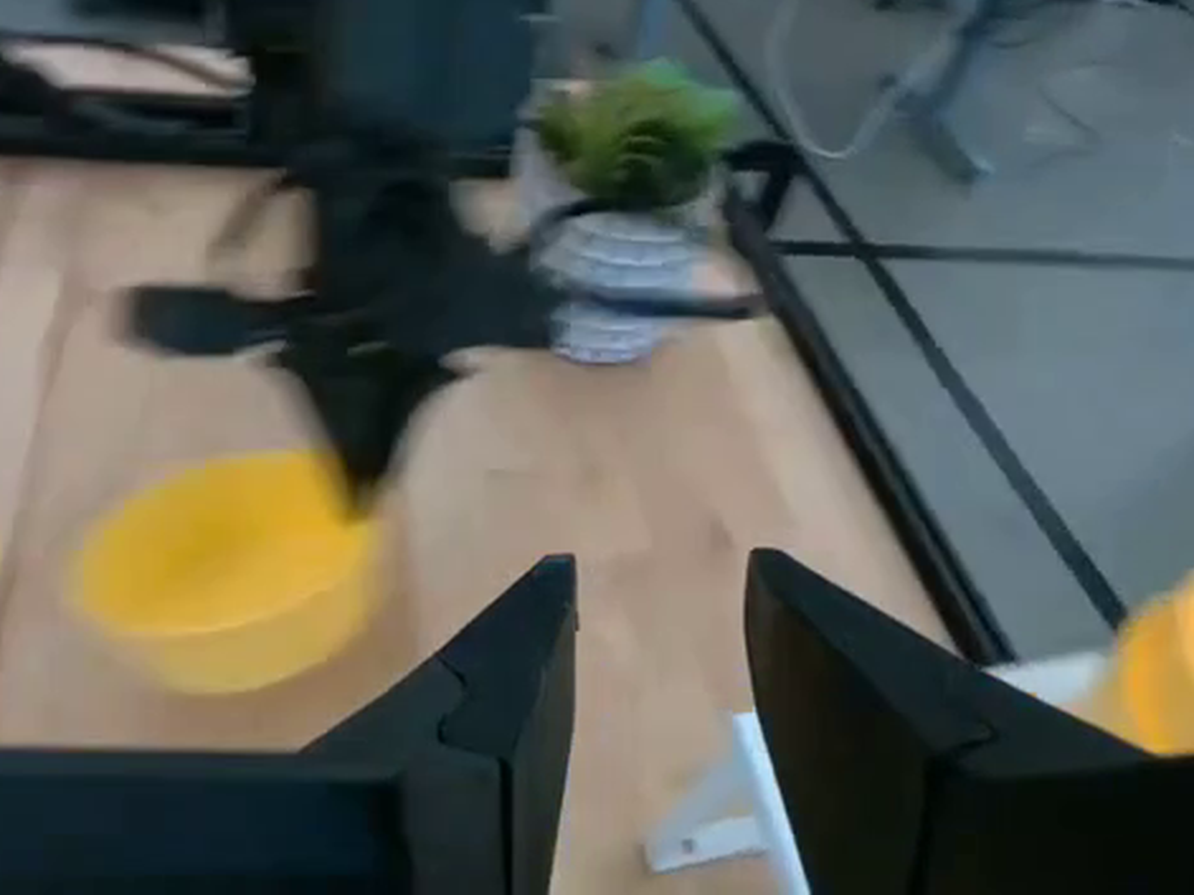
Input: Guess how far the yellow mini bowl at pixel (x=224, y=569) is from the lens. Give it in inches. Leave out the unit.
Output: 14.6
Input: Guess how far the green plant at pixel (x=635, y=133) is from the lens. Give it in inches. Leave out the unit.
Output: 18.5
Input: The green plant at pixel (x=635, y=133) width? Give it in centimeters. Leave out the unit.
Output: 10.0
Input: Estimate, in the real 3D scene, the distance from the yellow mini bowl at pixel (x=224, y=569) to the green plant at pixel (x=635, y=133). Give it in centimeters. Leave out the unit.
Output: 32.0
